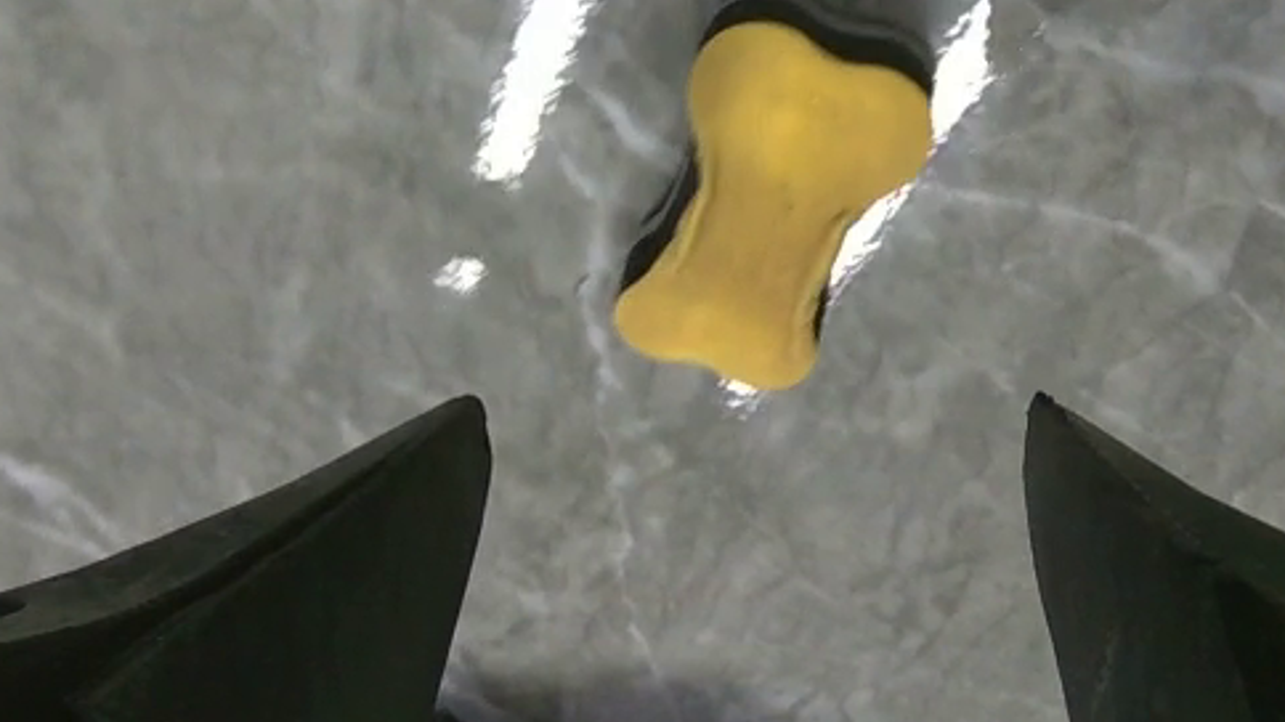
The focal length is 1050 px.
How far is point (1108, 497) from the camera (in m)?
0.11
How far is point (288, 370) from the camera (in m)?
0.24
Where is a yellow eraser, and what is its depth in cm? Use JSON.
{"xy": [811, 112], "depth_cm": 15.8}
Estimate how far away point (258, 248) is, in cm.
21.4
